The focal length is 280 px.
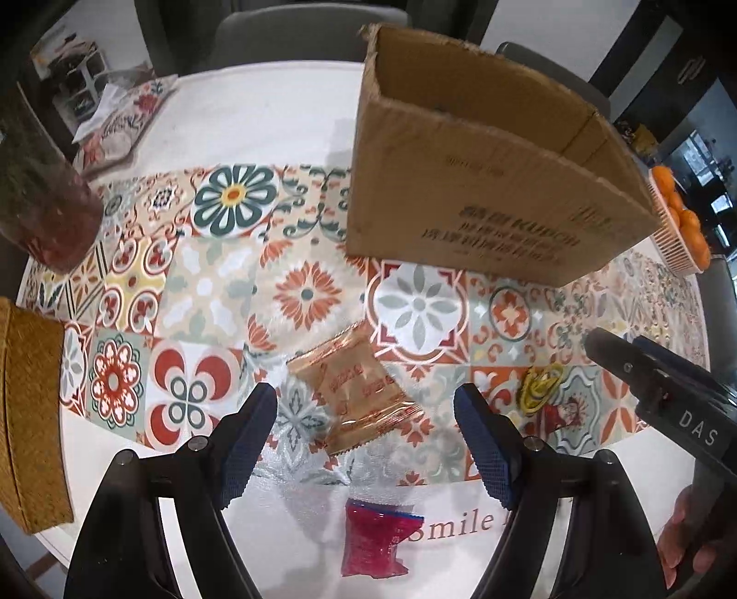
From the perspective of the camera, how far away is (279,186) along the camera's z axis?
257 millimetres

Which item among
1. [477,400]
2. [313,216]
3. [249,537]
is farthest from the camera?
[313,216]

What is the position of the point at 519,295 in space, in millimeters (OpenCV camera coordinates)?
(154, -18, 252)

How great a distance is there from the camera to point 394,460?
20.0 centimetres

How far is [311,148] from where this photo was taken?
0.908 feet

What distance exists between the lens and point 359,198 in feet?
0.529

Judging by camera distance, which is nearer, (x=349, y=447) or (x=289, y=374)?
(x=349, y=447)

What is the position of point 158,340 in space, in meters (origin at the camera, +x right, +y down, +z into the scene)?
(-0.184, 0.024, 0.202)

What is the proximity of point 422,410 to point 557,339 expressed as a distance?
16.4 cm

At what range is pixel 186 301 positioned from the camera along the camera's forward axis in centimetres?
21.5

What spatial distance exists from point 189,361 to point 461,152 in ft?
0.796

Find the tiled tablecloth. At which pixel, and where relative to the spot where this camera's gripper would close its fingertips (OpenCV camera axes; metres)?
(207, 295), offset (-0.136, -0.050, 0.088)

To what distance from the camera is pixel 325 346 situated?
0.684 feet

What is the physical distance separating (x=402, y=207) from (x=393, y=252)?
64 mm

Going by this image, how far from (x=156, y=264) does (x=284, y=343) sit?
15.9 centimetres

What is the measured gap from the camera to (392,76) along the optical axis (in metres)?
0.185

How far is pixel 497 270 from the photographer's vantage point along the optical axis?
9.31 inches

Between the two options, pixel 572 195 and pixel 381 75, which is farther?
pixel 381 75
